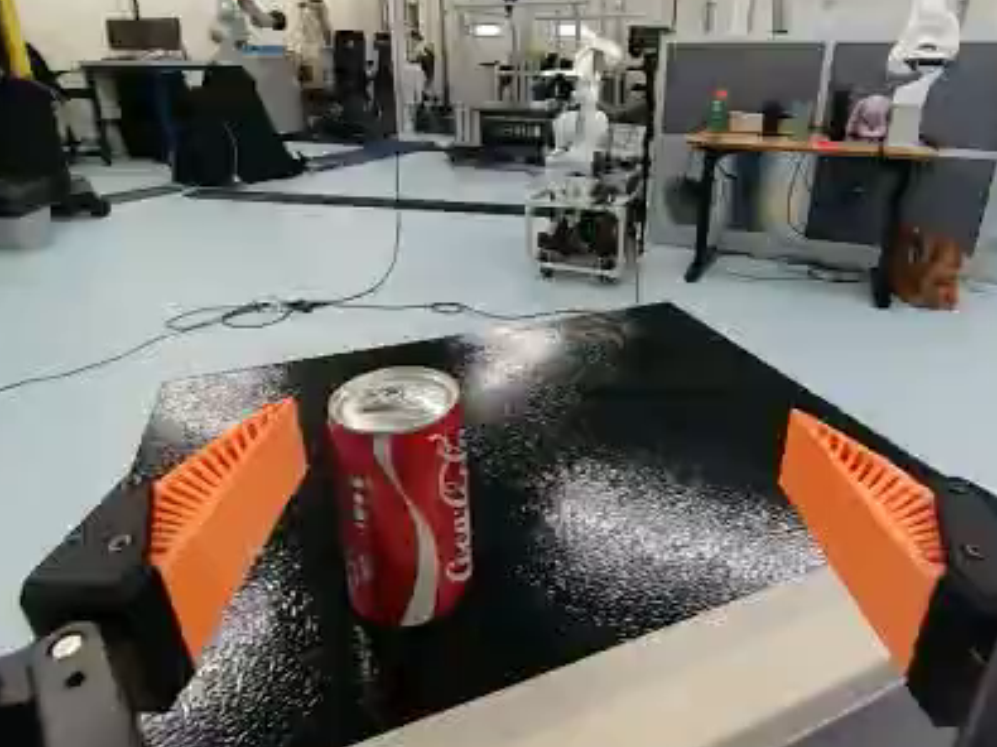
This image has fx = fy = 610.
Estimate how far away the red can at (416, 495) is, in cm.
31.0
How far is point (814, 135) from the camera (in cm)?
311.2
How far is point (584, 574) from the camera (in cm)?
33.3
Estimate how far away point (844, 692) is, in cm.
25.5
